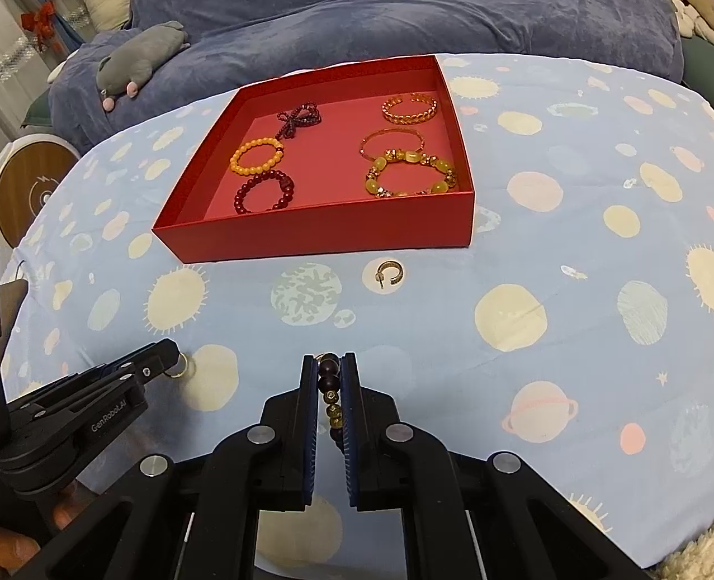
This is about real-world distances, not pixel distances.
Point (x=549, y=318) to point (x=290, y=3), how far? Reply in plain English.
Looks like 1336 millimetres.

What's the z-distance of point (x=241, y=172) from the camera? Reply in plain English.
Around 326 millimetres.

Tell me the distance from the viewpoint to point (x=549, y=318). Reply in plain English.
Maybe 190 millimetres.

